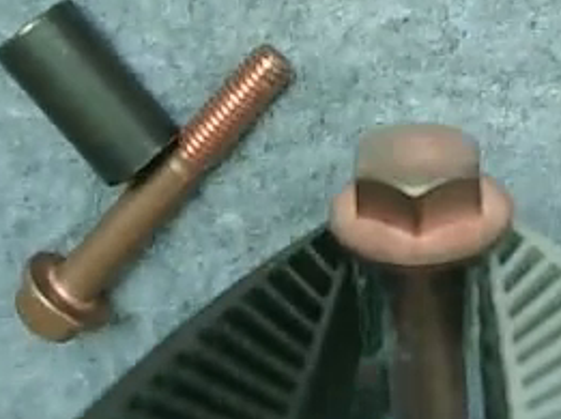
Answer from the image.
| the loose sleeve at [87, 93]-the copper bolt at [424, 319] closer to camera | The copper bolt. |
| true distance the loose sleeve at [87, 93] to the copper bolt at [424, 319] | 99 mm. |
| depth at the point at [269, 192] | 209 mm. |
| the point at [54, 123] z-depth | 197 mm. |
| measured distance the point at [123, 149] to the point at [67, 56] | 20 mm. |
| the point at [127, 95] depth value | 193 mm. |
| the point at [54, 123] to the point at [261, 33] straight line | 44 mm. |
